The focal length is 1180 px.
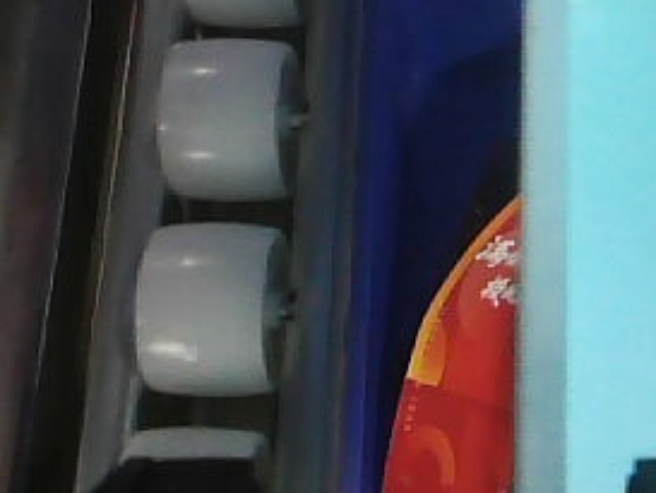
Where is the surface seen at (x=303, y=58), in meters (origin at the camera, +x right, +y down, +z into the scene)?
(-0.005, -0.040, 0.250)

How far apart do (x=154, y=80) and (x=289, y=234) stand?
4.2 cm

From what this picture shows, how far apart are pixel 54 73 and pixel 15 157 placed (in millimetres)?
24

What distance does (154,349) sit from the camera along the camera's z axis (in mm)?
227

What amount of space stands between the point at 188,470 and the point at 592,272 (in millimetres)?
136

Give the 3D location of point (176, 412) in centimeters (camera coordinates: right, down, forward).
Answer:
(-3.0, 3.2, 23.7)

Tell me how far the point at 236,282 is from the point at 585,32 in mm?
87

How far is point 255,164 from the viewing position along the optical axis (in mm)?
238

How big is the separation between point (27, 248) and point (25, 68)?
44 millimetres

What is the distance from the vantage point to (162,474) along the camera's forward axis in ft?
0.344

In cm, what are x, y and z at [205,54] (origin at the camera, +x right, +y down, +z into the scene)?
(-2.5, -3.9, 24.1)

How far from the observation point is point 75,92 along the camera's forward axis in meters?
0.286

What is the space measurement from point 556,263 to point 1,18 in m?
0.202

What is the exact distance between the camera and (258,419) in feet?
0.772

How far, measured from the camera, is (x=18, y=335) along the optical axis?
0.882ft

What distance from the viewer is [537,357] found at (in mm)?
116

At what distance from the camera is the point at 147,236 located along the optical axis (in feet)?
0.783

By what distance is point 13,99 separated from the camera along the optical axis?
0.279 meters
